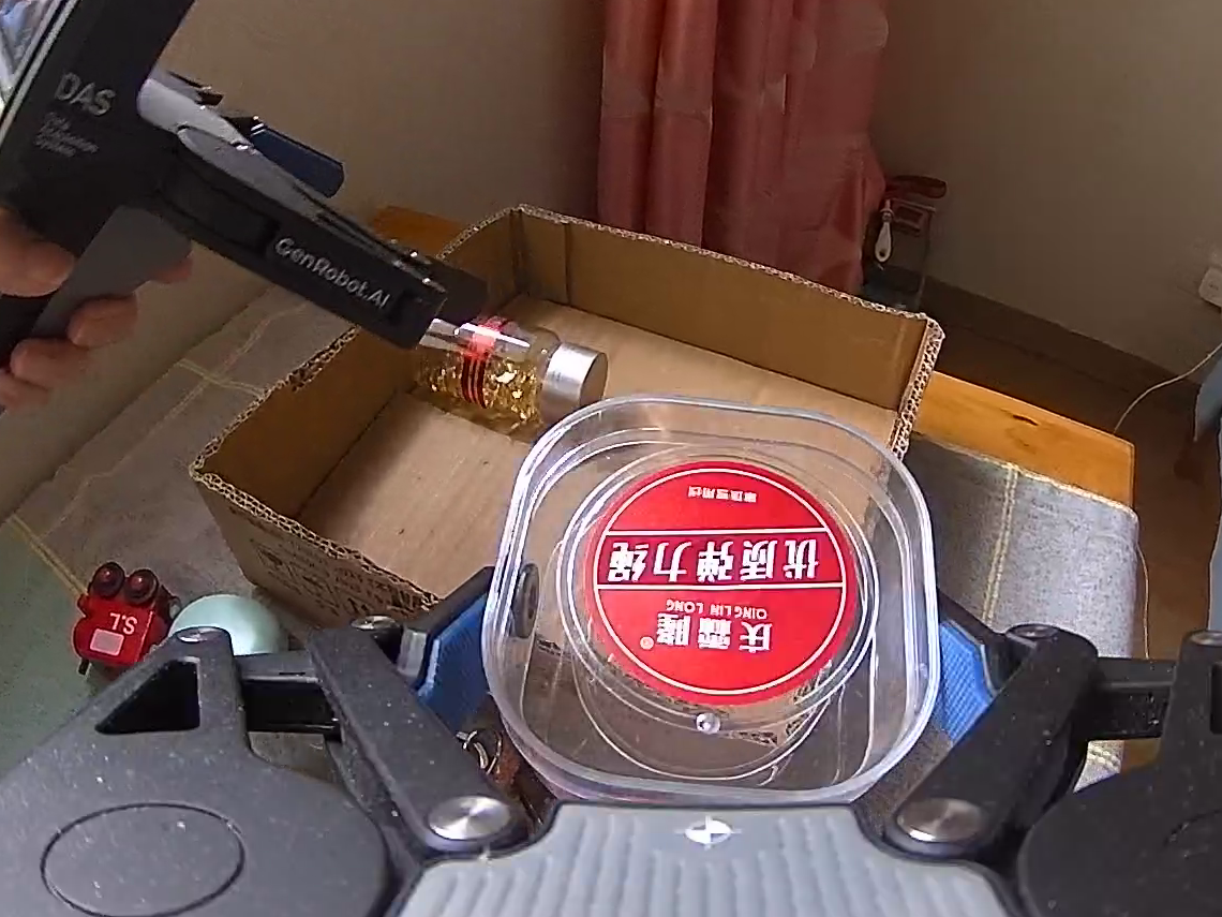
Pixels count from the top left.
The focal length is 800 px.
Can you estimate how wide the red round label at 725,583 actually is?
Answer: 4.0 cm
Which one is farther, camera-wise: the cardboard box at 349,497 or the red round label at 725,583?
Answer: the cardboard box
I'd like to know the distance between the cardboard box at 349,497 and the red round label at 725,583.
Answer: 29.4 cm
